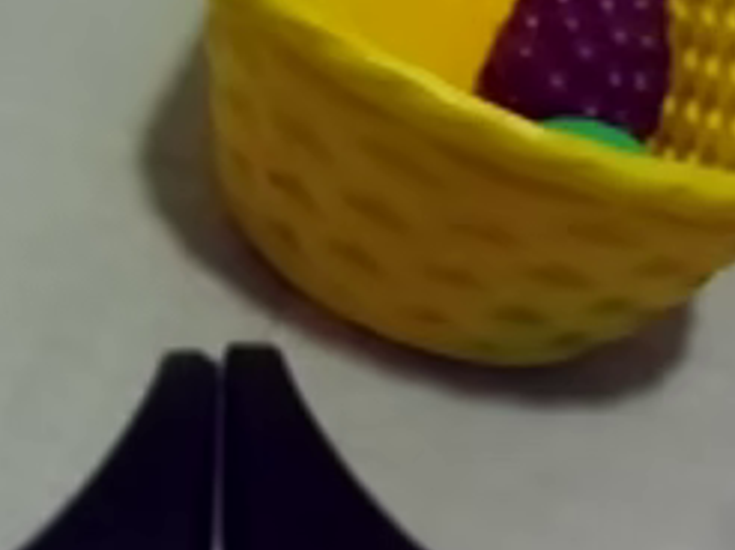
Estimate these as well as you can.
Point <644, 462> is 0 mm above the tabletop.
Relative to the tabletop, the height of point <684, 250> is 81 mm.
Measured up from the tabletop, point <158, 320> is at 0 mm.
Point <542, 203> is 88 mm above the tabletop.
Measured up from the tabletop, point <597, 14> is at 47 mm.
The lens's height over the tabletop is 268 mm.
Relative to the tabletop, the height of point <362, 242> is 45 mm.
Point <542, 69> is 40 mm above the tabletop.
